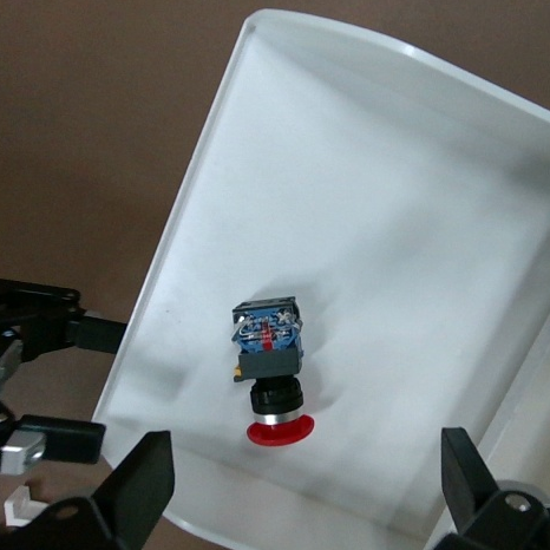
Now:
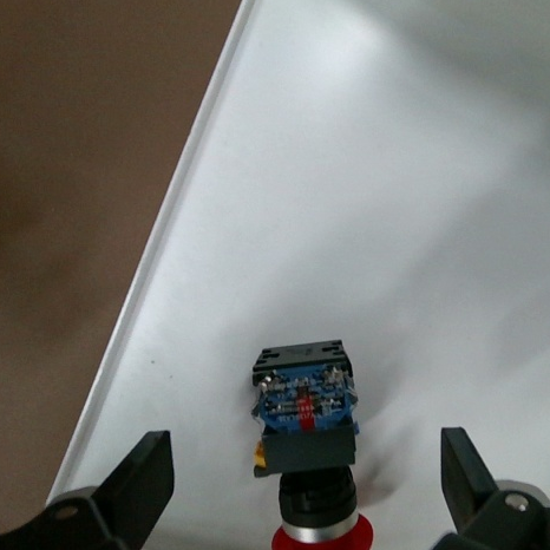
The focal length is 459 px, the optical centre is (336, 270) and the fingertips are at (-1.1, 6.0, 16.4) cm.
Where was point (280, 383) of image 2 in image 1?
[250, 320]
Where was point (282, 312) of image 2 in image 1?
[254, 276]
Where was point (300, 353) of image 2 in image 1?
[264, 302]
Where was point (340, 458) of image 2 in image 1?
[289, 369]
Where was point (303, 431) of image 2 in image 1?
[265, 351]
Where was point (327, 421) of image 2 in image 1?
[280, 345]
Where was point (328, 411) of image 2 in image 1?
[281, 338]
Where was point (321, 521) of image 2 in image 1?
[277, 410]
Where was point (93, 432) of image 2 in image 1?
[127, 362]
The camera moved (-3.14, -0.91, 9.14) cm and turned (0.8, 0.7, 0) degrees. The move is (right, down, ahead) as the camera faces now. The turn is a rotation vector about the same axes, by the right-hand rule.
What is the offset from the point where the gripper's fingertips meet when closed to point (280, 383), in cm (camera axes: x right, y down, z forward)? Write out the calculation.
In image 1: (250, 320)
Lens distortion: small
Corrected for the turn = (250, 320) rotated by (-0.8, -0.7, 0) degrees = (244, 327)
Shift in y = 327 - 383 = -56 px
Pixels from centre = 327 - 270 = 57 px
Depth = (focal length * move down - pixels from centre * move ahead) / shift = (459 * (-0.91) - 57 * 9.14) / (-56) = (-417.69 - 520.98) / (-56) = -938.67 / (-56) = 16.8 cm
Right of the camera = (x - centre x) * depth / focal length = (280 - 336) * 16.8 / 459 = -2.0 cm
Down from the camera = (y - centre y) * depth / focal length = (383 - 270) * 16.8 / 459 = 4.1 cm
Offset = (right, down, depth) - fingertips = (-2.0, 4.1, 16.8) - (-1.1, 6.0, 16.4) = (-0.9, -1.9, 0.4) cm
Between the fingers? maybe
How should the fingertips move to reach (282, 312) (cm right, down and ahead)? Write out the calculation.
In image 1: (254, 276)
Lens distortion: small
Corrected for the turn = (254, 276) rotated by (-0.8, -0.7, 0) degrees = (248, 282)
Shift in x = 248 - 282 = -34 px
Pixels from centre = 248 - 336 = -88 px
Depth = (focal length * move right - pixels from centre * move ahead) / shift = (459 * (-3.14) - (-88) * 9.14) / (-34) = (-1441.26 - (-804.32)) / (-34) = -636.94 / (-34) = 18.7 cm
Right of the camera = (x - centre x) * depth / focal length = (282 - 336) * 18.7 / 459 = -2.2 cm
Down from the camera = (y - centre y) * depth / focal length = (312 - 270) * 18.7 / 459 = 1.7 cm
Offset = (right, down, depth) - fingertips = (-2.2, 1.7, 18.7) - (-1.1, 6.0, 16.4) = (-1.1, -4.3, 2.3) cm
Between the fingers? no
